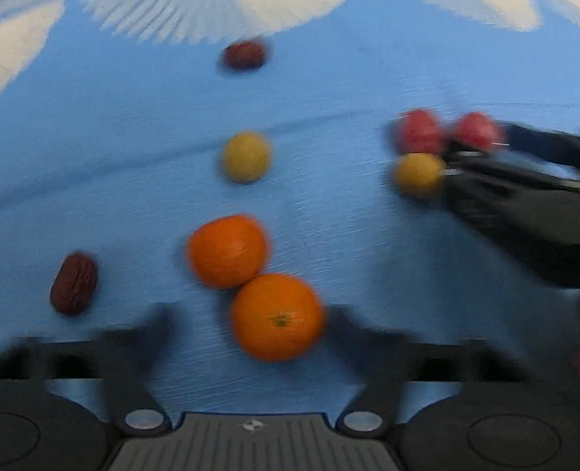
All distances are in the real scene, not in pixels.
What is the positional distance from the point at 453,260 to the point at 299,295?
0.089 meters

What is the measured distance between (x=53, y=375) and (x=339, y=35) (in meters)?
0.290

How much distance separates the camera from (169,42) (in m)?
0.251

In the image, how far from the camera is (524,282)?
176mm

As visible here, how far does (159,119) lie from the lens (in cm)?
21.2

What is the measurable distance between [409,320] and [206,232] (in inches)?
3.94

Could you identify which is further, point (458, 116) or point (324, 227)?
point (458, 116)

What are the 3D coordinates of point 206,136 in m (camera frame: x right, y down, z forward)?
(-0.048, -0.058, 0.207)

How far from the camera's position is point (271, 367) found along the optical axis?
15.2 centimetres

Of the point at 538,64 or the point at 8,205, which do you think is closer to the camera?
the point at 8,205

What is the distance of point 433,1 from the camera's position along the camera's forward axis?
0.314m

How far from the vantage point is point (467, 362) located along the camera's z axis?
8.3 centimetres

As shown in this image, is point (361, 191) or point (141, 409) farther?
point (361, 191)

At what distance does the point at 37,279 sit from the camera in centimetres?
16.0

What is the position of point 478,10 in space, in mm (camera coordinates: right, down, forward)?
(217, -245, 319)

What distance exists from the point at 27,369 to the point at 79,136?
181mm

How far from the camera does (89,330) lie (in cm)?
15.1

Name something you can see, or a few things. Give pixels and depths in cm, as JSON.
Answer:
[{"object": "red fruits", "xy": [420, 131], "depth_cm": 20.3}, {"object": "dark red date", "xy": [74, 284], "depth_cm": 15.0}, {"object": "yellow fruit", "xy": [246, 156], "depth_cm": 18.5}, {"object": "blue bedsheet", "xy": [18, 198], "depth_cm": 18.1}]
